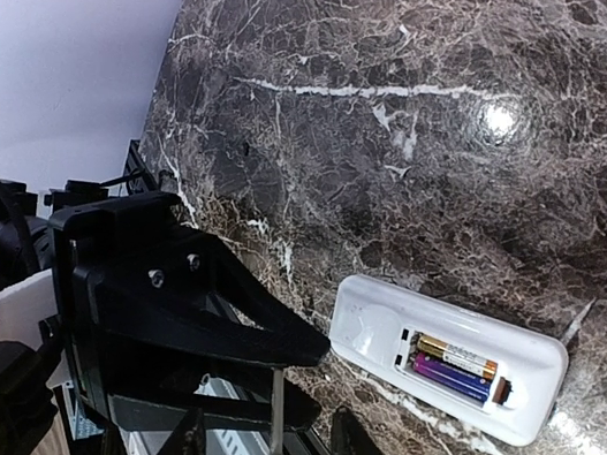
Prompt: camera to pixel (564, 78) distance pls
(A) 143mm
(B) 216mm
(C) 95mm
(D) 326mm
Response: A

Prompt: I need the depth offset of pixel (411, 135) relative to pixel (76, 249), please.
(A) 54mm
(B) 135mm
(C) 85mm
(D) 34mm
Response: C

Prompt: Find the depth of pixel (355, 108).
(A) 127mm
(B) 889mm
(C) 243mm
(D) 465mm
Response: C

Prompt: depth from camera for pixel (134, 422)
(A) 21mm
(B) 132mm
(C) 72mm
(D) 39mm
Response: B

